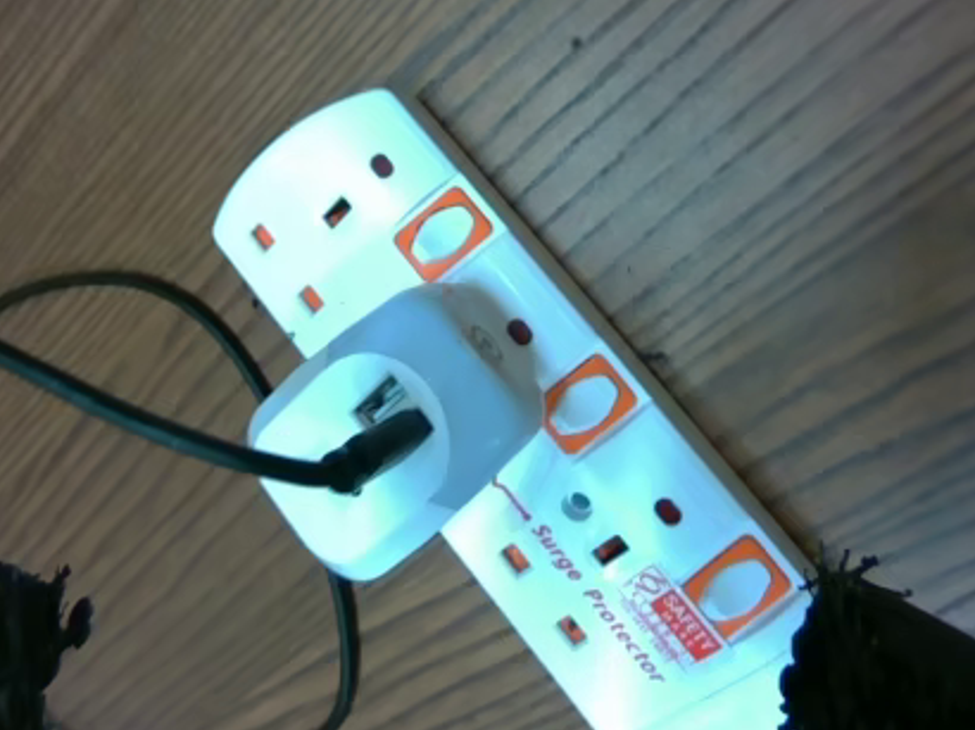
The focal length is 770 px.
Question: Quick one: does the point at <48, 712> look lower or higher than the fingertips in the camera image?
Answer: lower

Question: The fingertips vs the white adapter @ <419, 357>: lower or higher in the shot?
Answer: lower

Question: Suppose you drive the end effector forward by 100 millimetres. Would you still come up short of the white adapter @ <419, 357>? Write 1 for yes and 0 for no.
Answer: 0

